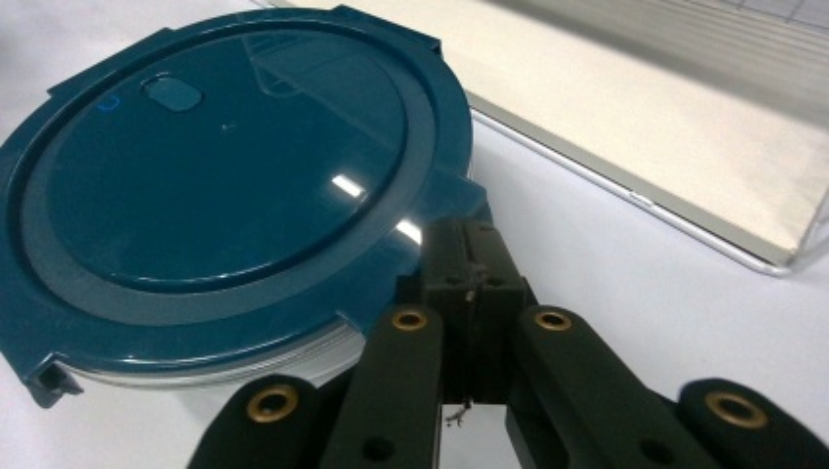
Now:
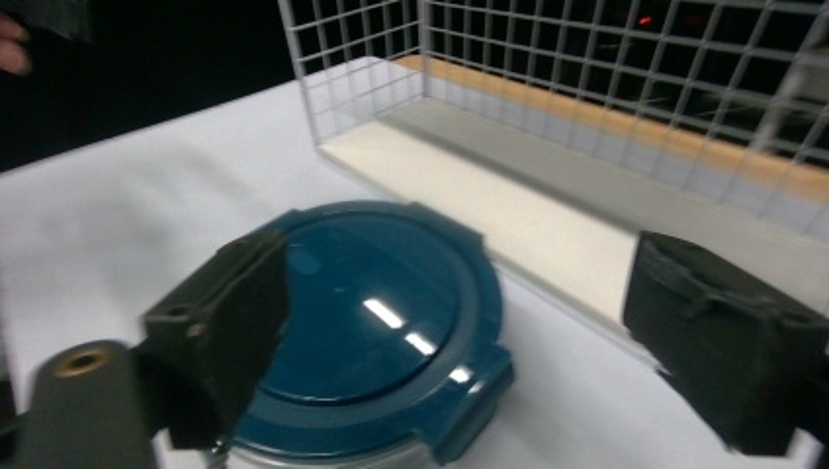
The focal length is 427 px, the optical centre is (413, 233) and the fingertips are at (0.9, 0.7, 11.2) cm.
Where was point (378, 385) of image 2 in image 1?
[287, 252]
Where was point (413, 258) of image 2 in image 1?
[338, 78]
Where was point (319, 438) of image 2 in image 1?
[201, 336]
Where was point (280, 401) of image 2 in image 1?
[139, 286]
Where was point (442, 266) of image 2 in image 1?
[381, 85]
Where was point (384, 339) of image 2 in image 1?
[294, 187]
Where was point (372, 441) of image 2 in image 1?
[279, 333]
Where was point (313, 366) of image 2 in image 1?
[187, 232]
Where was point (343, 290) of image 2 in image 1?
[233, 126]
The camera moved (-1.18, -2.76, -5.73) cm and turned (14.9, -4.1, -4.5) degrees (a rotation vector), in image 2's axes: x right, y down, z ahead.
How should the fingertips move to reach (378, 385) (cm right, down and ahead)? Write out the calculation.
Same point in image 1: (287, 252)
Lens distortion: small
With the camera's turn undone = (287, 252) rotated by (-14.9, 4.1, 4.5) degrees = (309, 356)
Disparity in x = 309 - 378 = -69 px
Pixels from centre = 309 - 413 = -104 px
Depth = (focal length * move right - pixels from centre * move ahead) / disparity = (427 * (-1.18) - (-104) * (-5.73)) / (-69) = (-503.86 - 595.92) / (-69) = -1099.78 / (-69) = 15.9 cm
Right of the camera = (x - centre x) * depth / focal length = (378 - 413) * 15.9 / 427 = -1.3 cm
Down from the camera = (y - centre y) * depth / focal length = (385 - 233) * 15.9 / 427 = 5.7 cm
Offset = (right, down, depth) - fingertips = (-1.3, 5.7, 15.9) - (0.9, 0.7, 11.2) = (-2.2, 5.0, 4.7) cm
Would closing now pinch that exact spot? no
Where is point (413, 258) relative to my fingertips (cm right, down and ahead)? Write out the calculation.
Same point in image 1: (338, 78)
Lens distortion: small
With the camera's turn undone = (338, 78) rotated by (-14.9, 4.1, 4.5) degrees = (380, 192)
Disparity in y = 192 - 258 = -66 px
Pixels from centre = 192 - 233 = -41 px
Depth = (focal length * move down - pixels from centre * move ahead) / disparity = (427 * (-2.76) - (-41) * (-5.73)) / (-66) = (-1178.52 - 234.93) / (-66) = -1413.45 / (-66) = 21.4 cm
Right of the camera = (x - centre x) * depth / focal length = (413 - 413) * 21.4 / 427 = 0.0 cm
Down from the camera = (y - centre y) * depth / focal length = (258 - 233) * 21.4 / 427 = 1.3 cm
Offset = (right, down, depth) - fingertips = (0.0, 1.3, 21.4) - (0.9, 0.7, 11.2) = (-0.9, 0.6, 10.2) cm
Would closing now pinch that exact spot? no
